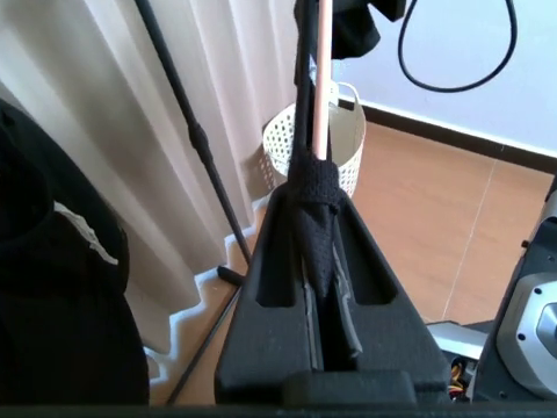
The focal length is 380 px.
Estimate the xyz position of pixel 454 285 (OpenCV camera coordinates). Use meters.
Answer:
(0.619, 0.268, 1.320)

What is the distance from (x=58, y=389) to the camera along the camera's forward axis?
18.15 inches

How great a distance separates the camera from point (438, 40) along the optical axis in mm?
1375

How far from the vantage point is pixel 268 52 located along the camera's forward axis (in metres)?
1.198

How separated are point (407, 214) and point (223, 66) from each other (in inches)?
36.60

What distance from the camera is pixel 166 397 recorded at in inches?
48.81

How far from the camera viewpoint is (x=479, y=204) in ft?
4.879

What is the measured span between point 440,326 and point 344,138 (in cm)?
82.9

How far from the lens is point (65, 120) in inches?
26.32

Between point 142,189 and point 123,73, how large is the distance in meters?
0.306

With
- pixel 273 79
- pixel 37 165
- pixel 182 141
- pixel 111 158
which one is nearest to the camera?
pixel 37 165

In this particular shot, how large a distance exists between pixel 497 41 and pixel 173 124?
3.638 feet

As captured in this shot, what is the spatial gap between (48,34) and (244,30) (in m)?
0.561

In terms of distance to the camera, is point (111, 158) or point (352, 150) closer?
point (111, 158)

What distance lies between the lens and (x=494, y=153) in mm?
1574

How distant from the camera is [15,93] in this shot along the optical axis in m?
0.562

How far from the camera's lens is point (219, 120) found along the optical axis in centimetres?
106.5

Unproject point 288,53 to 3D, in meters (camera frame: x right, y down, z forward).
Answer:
(0.034, -0.543, 1.318)

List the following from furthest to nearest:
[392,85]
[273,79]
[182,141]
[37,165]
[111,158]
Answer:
[392,85], [273,79], [182,141], [111,158], [37,165]

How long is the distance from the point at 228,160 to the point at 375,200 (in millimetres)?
690

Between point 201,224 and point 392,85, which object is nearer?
point 201,224

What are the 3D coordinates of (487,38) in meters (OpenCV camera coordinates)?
(0.714, -0.581, 1.272)

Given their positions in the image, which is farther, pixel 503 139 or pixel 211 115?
pixel 503 139
